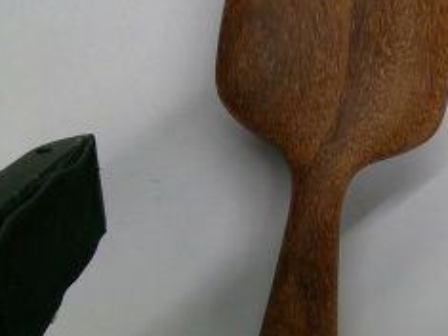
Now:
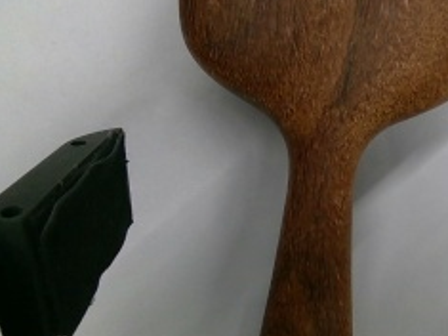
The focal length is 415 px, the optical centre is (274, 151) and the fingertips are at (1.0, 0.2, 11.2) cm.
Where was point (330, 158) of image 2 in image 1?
[324, 182]
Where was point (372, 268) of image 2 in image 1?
[358, 292]
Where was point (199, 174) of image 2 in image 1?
[216, 202]
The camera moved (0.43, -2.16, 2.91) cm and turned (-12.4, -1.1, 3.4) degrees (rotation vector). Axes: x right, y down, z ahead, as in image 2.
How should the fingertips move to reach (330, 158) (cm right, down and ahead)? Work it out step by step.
Match in image 1: (324, 182)
Lens distortion: small
Corrected for the turn = (324, 182) rotated by (12.4, 1.1, -3.4) degrees = (332, 88)
Parallax in y = 88 - 158 = -70 px
Pixels from centre = 88 - 151 = -63 px
Depth = (focal length · move down - pixels from centre · move ahead) / parallax = (415 · (-2.16) - (-63) · 2.91) / (-70) = (-896.4 - (-183.33)) / (-70) = -713.07 / (-70) = 10.2 cm
Right of the camera = (x - centre x) · depth / focal length = (330 - 274) · 10.2 / 415 = 1.4 cm
Down from the camera = (y - centre y) · depth / focal length = (158 - 151) · 10.2 / 415 = 0.2 cm
Offset = (right, down, depth) - fingertips = (1.4, 0.2, 10.2) - (1.0, 0.2, 11.2) = (0.4, 0.0, -1.0) cm
Would closing now pinch that exact spot? yes
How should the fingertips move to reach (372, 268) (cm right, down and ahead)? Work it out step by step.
Match in image 1: (358, 292)
Lens distortion: small
Corrected for the turn = (358, 292) rotated by (12.4, 1.1, -3.4) degrees = (368, 193)
Parallax in y = 193 - 268 = -75 px
Pixels from centre = 193 - 151 = 42 px
Depth = (focal length · move down - pixels from centre · move ahead) / parallax = (415 · (-2.16) - 42 · 2.91) / (-75) = (-896.4 - 122.22) / (-75) = -1018.62 / (-75) = 13.6 cm
Right of the camera = (x - centre x) · depth / focal length = (372 - 274) · 13.6 / 415 = 3.2 cm
Down from the camera = (y - centre y) · depth / focal length = (268 - 151) · 13.6 / 415 = 3.8 cm
Offset = (right, down, depth) - fingertips = (3.2, 3.8, 13.6) - (1.0, 0.2, 11.2) = (2.2, 3.6, 2.4) cm
Would closing now pinch that exact spot? no
